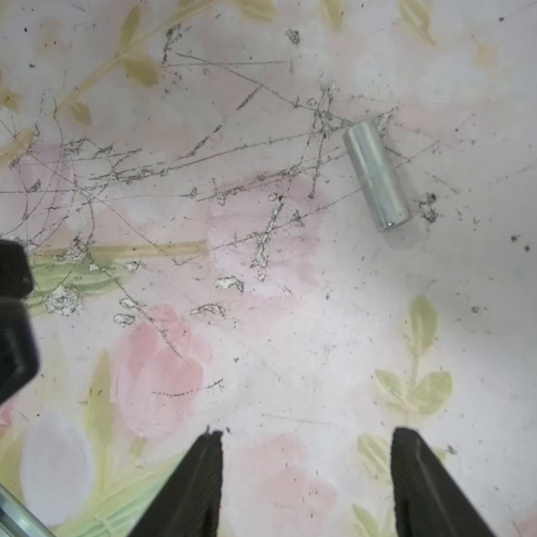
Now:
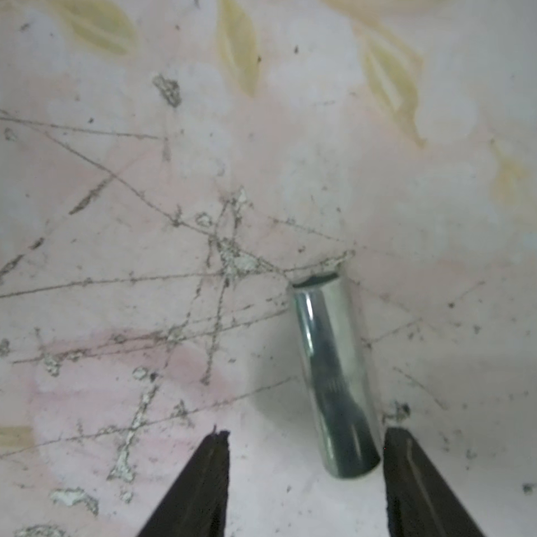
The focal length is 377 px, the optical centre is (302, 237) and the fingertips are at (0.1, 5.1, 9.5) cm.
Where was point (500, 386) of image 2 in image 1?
[490, 174]
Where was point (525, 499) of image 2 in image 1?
[513, 245]
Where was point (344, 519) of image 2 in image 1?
[398, 275]
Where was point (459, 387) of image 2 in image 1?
[465, 178]
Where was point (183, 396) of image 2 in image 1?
[298, 207]
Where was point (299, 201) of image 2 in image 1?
[366, 84]
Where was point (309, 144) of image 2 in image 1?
[370, 52]
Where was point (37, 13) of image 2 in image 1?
[224, 8]
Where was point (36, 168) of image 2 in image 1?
[219, 87]
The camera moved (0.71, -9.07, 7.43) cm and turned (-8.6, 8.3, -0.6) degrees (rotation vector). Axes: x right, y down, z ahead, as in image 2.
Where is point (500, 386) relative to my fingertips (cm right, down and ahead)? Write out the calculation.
In image 1: (490, 174)
Lens distortion: small
With the camera's turn undone = (490, 174) rotated by (8.6, -8.3, 0.6) degrees = (432, 121)
Disparity in y = 121 − 386 = -265 px
Pixels from centre = 121 − 237 = -116 px
Depth = (focal length × move down − pixels from centre × move ahead) ÷ disparity = (377 × (-9.07) − (-116) × 7.43) ÷ (-265) = (-3419.39 − (-861.88)) ÷ (-265) = -2557.51 ÷ (-265) = 9.7 cm
Right of the camera ≈ 5.1 cm
Down from the camera ≈ 3.6 cm
Offset = (right, down, depth) − fingertips = (5.1, 3.6, 9.7) − (0.1, 5.1, 9.5) = (5.0, -1.5, 0.2) cm
If I closed now, would that point be between the fingertips? no
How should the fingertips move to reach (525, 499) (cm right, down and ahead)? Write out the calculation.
In image 1: (513, 245)
Lens distortion: small
With the camera's turn undone = (513, 245) rotated by (8.6, -8.3, 0.6) degrees = (448, 191)
Disparity in y = 191 − 499 = -308 px
Pixels from centre = 191 − 237 = -46 px
Depth = (focal length × move down − pixels from centre × move ahead) ÷ disparity = (377 × (-9.07) − (-46) × 7.43) ÷ (-308) = (-3419.39 − (-341.78)) ÷ (-308) = -3077.61 ÷ (-308) = 10.0 cm
Right of the camera ≈ 5.9 cm
Down from the camera ≈ 6.5 cm
Offset = (right, down, depth) − fingertips = (5.9, 6.5, 10.0) − (0.1, 5.1, 9.5) = (5.8, 1.4, 0.5) cm
If I closed now, would that point be between the fingertips? no
